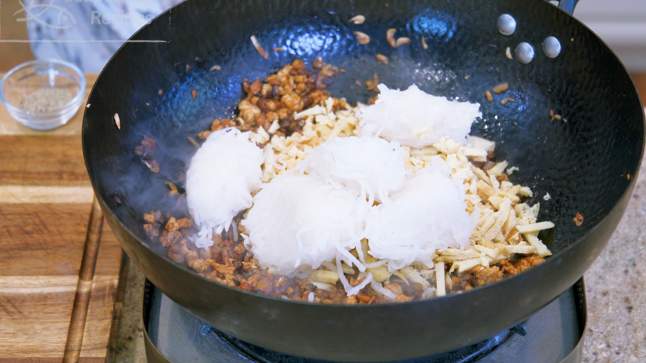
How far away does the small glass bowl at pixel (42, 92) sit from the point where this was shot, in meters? approximately 0.658 m
